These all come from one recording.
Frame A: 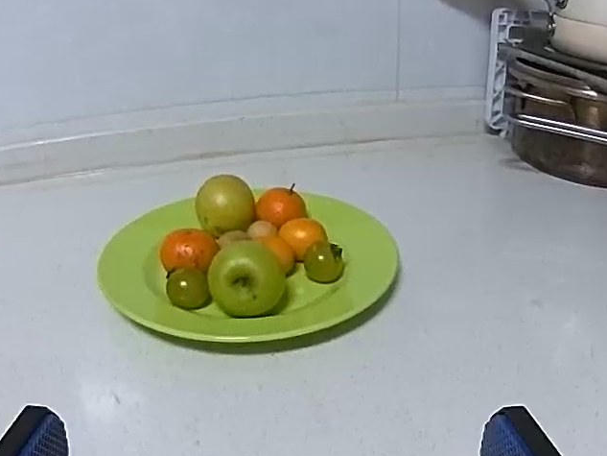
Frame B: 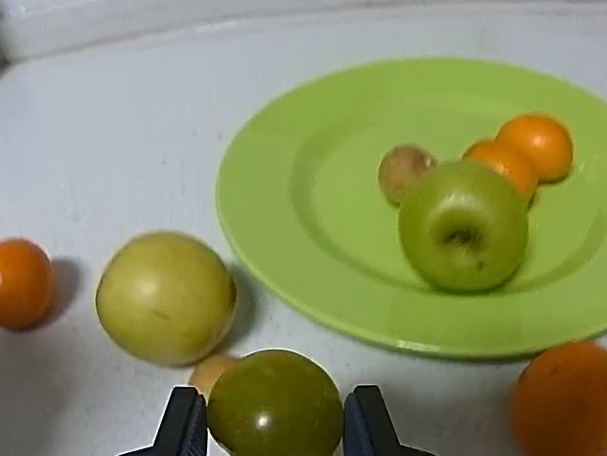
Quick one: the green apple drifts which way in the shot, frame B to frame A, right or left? left
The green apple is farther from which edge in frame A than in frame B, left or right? right
